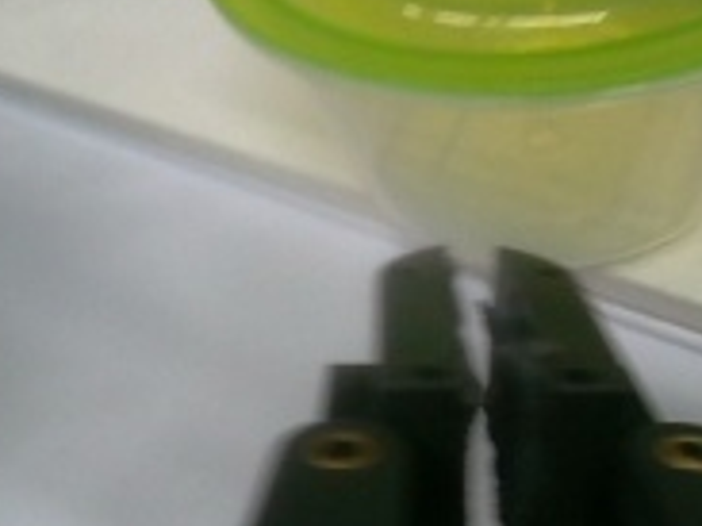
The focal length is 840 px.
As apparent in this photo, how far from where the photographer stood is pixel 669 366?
0.156m

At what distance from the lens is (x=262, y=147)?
19.6 centimetres

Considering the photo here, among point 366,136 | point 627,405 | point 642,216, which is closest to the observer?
point 627,405

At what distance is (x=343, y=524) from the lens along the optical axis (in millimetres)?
64

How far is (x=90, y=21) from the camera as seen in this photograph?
24.3cm

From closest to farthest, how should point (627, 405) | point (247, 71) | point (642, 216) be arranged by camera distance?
point (627, 405) → point (642, 216) → point (247, 71)

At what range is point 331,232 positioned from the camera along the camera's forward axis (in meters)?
0.194

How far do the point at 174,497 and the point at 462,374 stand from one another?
99 millimetres

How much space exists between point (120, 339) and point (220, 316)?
0.023 m

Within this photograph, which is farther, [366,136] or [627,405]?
[366,136]

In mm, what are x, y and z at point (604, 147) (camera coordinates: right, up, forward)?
(53, 24, 172)

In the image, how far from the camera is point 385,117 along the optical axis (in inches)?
7.33

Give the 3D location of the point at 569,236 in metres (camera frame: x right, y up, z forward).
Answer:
(0.043, 0.005, 0.162)

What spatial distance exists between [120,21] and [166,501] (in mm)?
141

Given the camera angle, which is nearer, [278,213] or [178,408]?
[178,408]

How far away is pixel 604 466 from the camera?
76 mm

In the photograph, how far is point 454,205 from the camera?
0.569ft

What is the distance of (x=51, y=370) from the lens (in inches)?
7.37

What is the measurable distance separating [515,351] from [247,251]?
0.120 m

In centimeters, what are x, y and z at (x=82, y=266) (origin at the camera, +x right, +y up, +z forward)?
(-6.4, -0.1, 20.4)

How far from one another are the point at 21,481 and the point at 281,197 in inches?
3.32

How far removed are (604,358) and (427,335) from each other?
0.018 meters

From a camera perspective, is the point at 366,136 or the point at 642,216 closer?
the point at 642,216
